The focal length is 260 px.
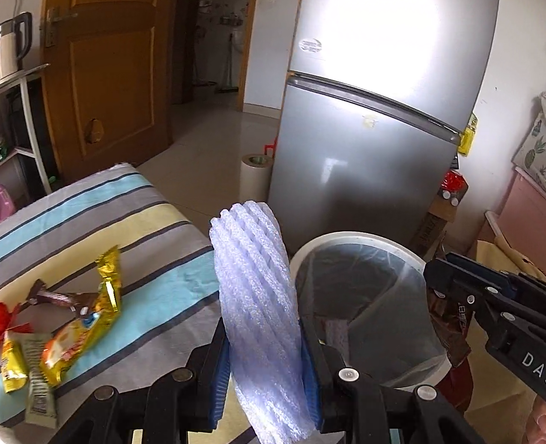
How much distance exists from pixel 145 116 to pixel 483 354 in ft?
5.779

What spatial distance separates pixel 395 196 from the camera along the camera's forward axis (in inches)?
26.87

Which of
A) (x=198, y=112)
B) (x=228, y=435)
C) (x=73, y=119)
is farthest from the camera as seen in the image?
(x=198, y=112)

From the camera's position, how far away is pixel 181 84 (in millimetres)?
2507

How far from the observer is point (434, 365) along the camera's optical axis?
236mm

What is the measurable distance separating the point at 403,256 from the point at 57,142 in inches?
50.61

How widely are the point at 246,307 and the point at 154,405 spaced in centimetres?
5.4

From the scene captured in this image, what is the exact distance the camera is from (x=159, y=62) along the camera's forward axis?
1204 mm

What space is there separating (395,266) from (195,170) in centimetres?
126.7

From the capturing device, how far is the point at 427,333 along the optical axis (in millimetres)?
309

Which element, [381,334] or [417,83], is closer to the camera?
[381,334]

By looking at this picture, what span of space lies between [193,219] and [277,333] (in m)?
1.047

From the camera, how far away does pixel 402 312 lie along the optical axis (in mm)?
363

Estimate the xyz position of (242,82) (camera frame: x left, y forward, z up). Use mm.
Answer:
(287, 2334, 1394)

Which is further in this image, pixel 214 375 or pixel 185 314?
pixel 185 314

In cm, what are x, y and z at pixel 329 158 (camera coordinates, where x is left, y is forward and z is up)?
(-15.4, 70.2, 17.7)

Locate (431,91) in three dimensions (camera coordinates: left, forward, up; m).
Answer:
(-0.377, 0.496, 0.328)

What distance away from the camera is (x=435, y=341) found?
0.283 meters

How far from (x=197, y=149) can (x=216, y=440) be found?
1.711 m

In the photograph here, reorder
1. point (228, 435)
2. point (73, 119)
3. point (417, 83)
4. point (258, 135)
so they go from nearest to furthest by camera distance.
point (228, 435) → point (417, 83) → point (73, 119) → point (258, 135)

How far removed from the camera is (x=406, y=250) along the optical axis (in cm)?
36.6

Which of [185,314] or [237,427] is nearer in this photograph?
[237,427]

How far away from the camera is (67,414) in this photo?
10.5cm
